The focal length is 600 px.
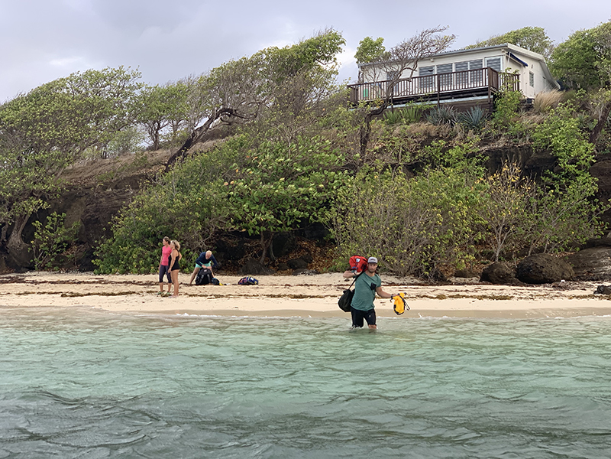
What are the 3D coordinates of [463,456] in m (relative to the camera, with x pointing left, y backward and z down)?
(-1.46, -5.52, 2.09)

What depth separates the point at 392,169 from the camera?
24.5m

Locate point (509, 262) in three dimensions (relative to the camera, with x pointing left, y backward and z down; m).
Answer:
(-6.86, -20.16, 1.12)

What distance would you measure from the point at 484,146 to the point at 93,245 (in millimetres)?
17448

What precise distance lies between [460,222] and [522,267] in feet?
7.35

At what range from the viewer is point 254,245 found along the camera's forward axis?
24344 millimetres

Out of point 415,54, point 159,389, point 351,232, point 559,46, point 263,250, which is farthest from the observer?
point 559,46

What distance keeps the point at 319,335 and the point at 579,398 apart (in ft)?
16.0

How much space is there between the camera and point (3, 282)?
21328 mm

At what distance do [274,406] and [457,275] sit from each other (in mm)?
13578

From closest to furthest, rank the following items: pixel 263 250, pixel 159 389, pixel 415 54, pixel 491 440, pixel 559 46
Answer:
pixel 491 440
pixel 159 389
pixel 263 250
pixel 415 54
pixel 559 46

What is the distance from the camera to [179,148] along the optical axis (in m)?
33.2

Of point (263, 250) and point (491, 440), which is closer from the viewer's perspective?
point (491, 440)

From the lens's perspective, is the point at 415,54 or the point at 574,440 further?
the point at 415,54

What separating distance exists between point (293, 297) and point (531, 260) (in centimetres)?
741

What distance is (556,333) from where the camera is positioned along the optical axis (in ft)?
35.8

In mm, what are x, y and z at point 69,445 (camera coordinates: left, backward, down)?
(2309, -5840, 2107)

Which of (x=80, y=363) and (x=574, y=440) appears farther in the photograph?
(x=80, y=363)

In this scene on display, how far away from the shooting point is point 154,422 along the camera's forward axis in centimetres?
650

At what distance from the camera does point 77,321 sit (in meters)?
12.6

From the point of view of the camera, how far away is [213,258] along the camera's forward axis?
1798cm

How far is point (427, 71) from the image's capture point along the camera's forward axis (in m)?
35.2

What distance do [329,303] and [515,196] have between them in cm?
879
